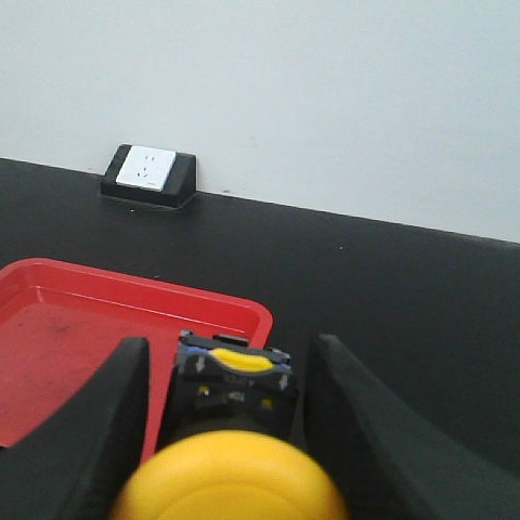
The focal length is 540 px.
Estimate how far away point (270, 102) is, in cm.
87.7
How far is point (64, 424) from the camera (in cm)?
8.2
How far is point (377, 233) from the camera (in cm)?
85.6
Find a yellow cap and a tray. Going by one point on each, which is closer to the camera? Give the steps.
Yellow cap: at (226, 473), depth: about 8.3 cm
Tray: at (5, 354), depth: about 55.3 cm
Comparison: 8.3 < 55.3
Closer: yellow cap
